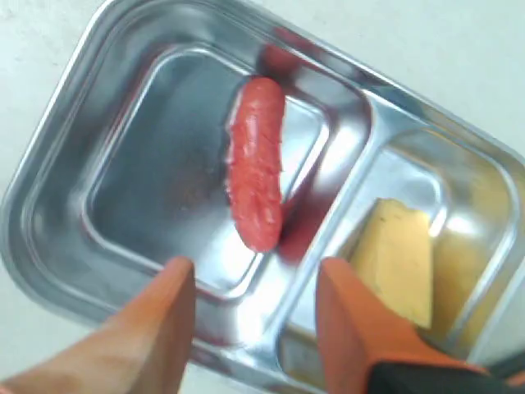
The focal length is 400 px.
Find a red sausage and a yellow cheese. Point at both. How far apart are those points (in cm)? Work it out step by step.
Red sausage: pixel (254, 160), depth ≈ 20.5 cm
Yellow cheese: pixel (390, 258), depth ≈ 20.7 cm
Difference across the image ≈ 8.6 cm
Depth difference = 20.7 - 20.5 = 0.2 cm
Total distance = √(difference across the image² + depth difference²) = √(8.6² + 0.2²) = 8.6 cm
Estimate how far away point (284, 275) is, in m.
0.21
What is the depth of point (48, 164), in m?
0.18
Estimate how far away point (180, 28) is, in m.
0.20
